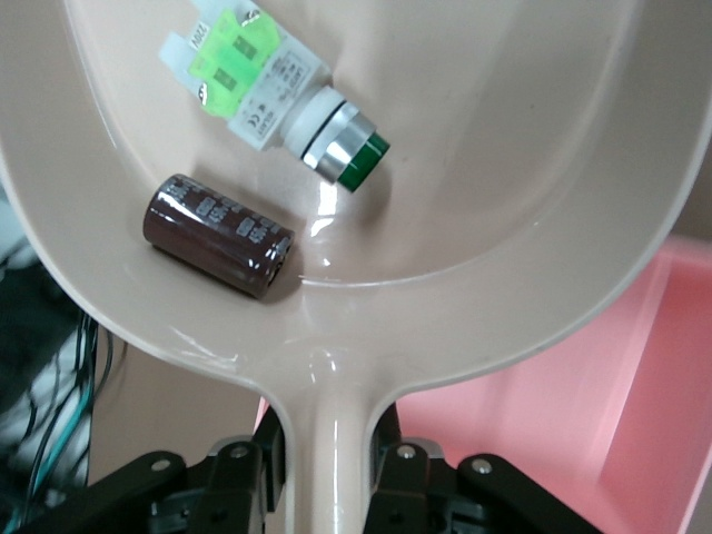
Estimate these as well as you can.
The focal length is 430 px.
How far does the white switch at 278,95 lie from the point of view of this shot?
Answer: approximately 16.5 cm
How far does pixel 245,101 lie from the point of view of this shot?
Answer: approximately 16.7 cm
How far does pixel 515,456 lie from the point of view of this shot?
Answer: approximately 41.6 cm
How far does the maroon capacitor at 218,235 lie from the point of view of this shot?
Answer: approximately 16.9 cm
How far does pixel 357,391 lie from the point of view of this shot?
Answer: approximately 14.9 cm
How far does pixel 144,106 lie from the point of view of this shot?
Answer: approximately 17.7 cm
